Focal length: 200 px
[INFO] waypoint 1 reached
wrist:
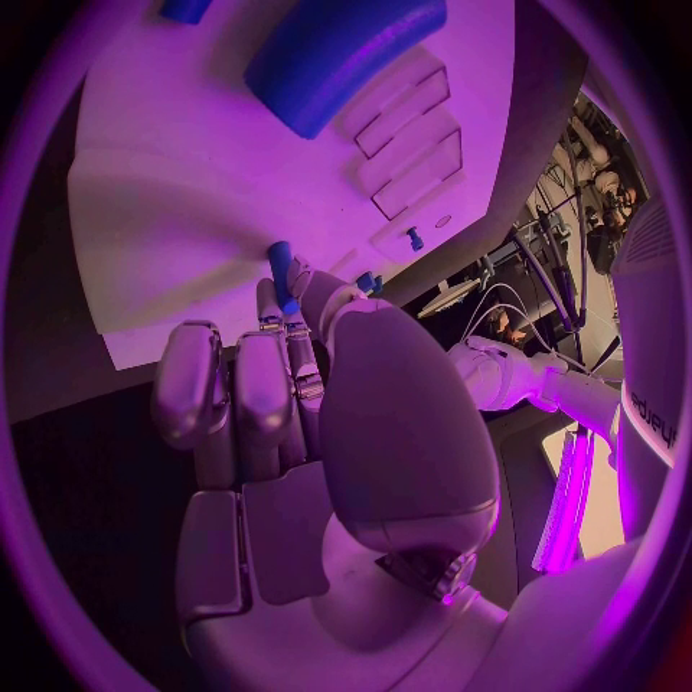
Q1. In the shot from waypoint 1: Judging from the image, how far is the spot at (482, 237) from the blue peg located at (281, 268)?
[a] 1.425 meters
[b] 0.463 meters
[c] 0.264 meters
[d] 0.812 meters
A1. [b] 0.463 meters

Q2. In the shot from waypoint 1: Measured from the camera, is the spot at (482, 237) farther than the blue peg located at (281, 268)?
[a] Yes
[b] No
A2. [a] Yes

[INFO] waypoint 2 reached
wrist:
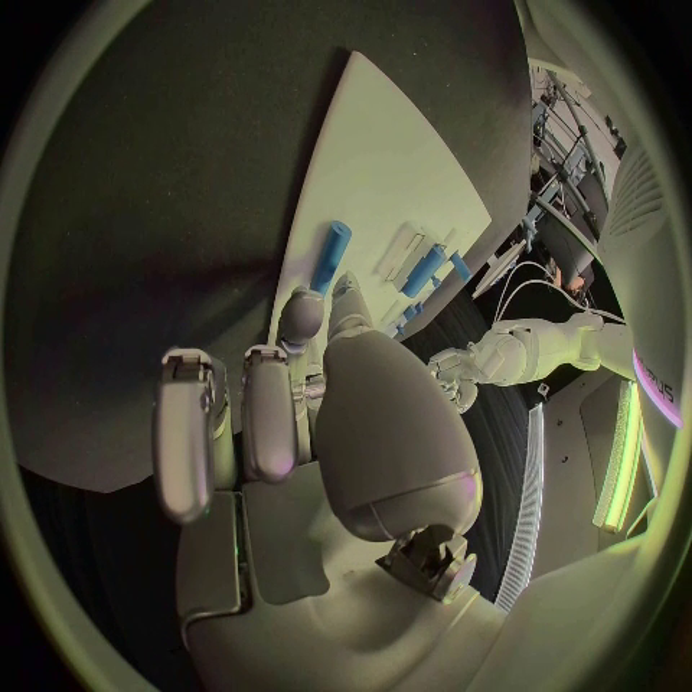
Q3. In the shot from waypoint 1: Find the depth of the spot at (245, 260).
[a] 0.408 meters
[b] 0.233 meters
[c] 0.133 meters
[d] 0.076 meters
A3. [c] 0.133 meters

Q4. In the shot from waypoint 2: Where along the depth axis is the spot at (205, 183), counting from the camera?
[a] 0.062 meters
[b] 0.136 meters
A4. [a] 0.062 meters

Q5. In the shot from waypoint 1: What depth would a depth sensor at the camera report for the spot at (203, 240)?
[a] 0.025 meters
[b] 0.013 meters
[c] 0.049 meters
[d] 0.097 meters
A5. [d] 0.097 meters

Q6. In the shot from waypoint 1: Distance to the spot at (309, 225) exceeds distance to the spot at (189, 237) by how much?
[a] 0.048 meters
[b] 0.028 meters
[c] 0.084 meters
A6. [a] 0.048 meters

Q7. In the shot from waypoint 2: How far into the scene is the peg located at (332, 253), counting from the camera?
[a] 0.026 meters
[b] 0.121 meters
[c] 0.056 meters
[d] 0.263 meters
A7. [b] 0.121 meters

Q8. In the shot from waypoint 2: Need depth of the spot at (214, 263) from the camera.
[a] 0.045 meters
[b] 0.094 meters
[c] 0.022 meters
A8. [b] 0.094 meters

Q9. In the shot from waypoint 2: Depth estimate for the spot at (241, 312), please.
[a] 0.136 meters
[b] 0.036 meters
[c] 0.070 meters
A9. [a] 0.136 meters

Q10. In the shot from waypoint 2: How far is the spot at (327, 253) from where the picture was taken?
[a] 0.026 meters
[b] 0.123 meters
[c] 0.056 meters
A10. [b] 0.123 meters

